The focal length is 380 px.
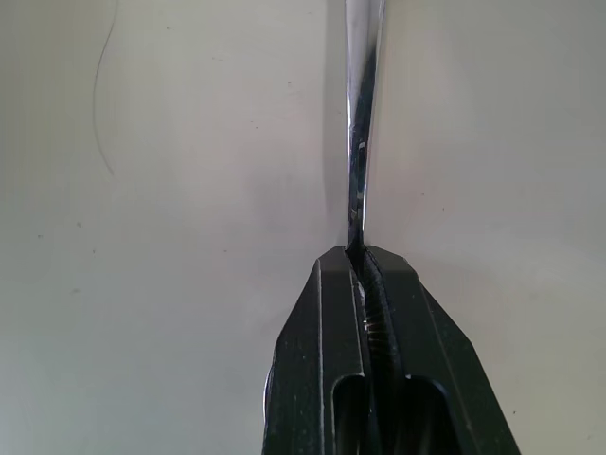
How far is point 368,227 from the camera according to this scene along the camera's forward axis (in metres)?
0.10

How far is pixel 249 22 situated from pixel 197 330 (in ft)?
0.28

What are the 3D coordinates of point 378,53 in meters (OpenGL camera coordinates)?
(0.020, 0.043, -0.092)

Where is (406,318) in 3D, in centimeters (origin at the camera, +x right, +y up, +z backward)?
(1.9, -1.6, -6.5)

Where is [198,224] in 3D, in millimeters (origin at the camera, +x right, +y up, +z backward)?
(-28, 1, -103)

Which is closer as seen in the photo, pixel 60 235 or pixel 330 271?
pixel 330 271

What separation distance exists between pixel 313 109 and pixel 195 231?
0.05 m

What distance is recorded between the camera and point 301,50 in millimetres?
97

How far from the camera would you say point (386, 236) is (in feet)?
0.32

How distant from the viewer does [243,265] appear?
0.338 ft

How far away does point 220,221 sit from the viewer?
0.336 ft

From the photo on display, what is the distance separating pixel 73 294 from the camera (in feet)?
0.35

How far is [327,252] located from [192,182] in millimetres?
42

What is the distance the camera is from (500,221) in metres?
0.10

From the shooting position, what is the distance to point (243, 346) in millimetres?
104

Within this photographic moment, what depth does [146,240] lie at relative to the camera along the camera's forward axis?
105mm

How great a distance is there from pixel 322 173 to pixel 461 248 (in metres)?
0.04

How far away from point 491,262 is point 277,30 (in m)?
0.08

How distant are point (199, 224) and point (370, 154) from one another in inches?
1.96
